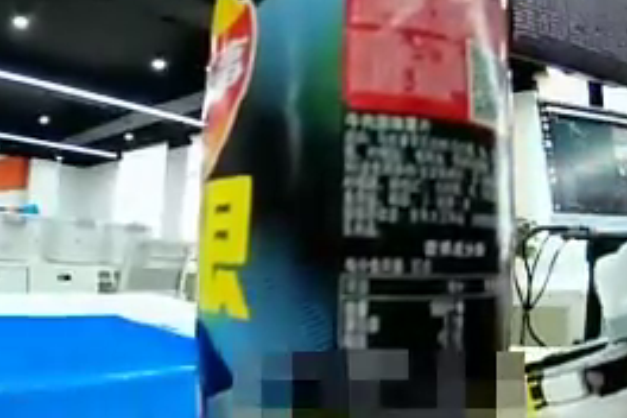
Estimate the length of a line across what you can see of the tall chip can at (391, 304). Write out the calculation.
Physical size ≈ 5.4 cm
Edges: (198, 304), (507, 304)
Size in pixels = 507 - 198 = 309 px
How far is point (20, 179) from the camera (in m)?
5.827
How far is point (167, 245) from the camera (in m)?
2.738
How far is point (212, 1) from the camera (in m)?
3.675
